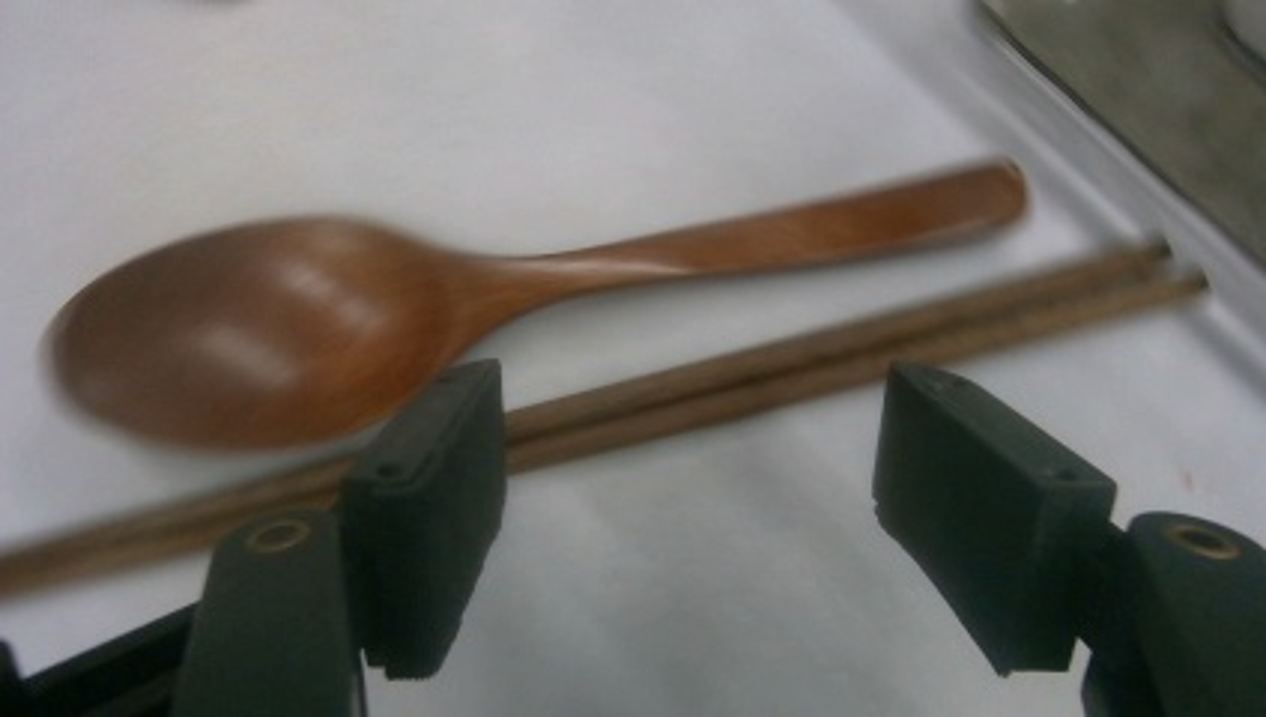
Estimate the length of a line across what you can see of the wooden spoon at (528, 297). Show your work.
Physical size ≈ 16.6 cm
Opposite edges: (56, 365), (963, 235)
Size in pixels = √((963 − 56)² + (365 − 235)²) = 916 px
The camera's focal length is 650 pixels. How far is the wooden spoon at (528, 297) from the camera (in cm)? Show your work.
Distance from the camera = focal length × physical size / size in pixels = 650 × 16.6 / 916 = 11.8 cm
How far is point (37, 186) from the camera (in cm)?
12.5
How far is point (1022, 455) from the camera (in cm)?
6.8
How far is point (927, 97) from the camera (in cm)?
14.4
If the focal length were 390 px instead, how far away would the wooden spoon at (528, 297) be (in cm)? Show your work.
Distance from the camera = focal length × physical size / size in pixels = 390 × 16.6 / 916 = 7.1 cm
